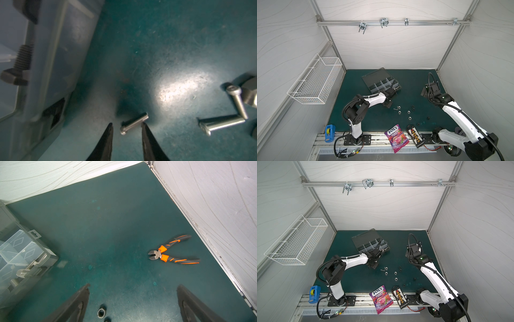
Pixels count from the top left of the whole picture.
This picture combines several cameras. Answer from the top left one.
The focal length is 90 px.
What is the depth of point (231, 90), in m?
0.081
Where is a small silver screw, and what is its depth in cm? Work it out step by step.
Pixel: (133, 123)
Opposite edges: (120, 132), (147, 113)
Apparent span = √((147 - 120)² + (132 - 113)²) = 33 px
Real span ≈ 3.9 cm
Depth = focal length · real span / apparent span = 90 · 3.9 / 33 = 10.6 cm
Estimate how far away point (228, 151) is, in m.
0.100
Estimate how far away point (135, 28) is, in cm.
7.8
